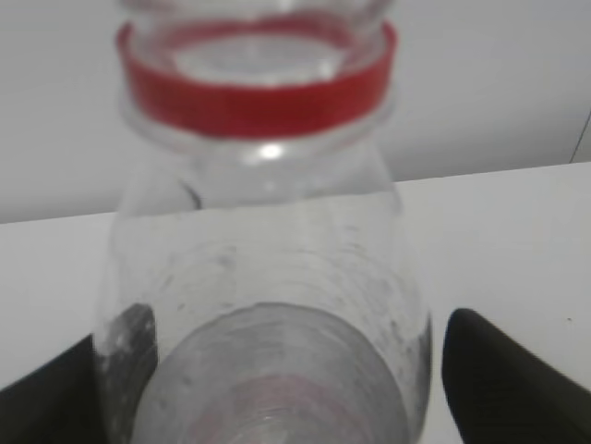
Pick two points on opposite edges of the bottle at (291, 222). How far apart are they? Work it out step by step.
True size ≈ 22.3 cm
Opposite edges: (114, 222), (401, 222)
Size in the image = 401 - 114 = 287 px
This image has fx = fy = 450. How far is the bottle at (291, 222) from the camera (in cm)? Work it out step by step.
Depth = focal length * true size / size in the image = 450 * 22.3 / 287 = 35.0 cm
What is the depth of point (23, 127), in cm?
33.4
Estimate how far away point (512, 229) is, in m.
0.36
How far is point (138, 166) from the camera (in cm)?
37.1
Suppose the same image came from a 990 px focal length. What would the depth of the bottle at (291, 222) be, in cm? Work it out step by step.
Depth = focal length * true size / size in the image = 990 * 22.3 / 287 = 76.9 cm
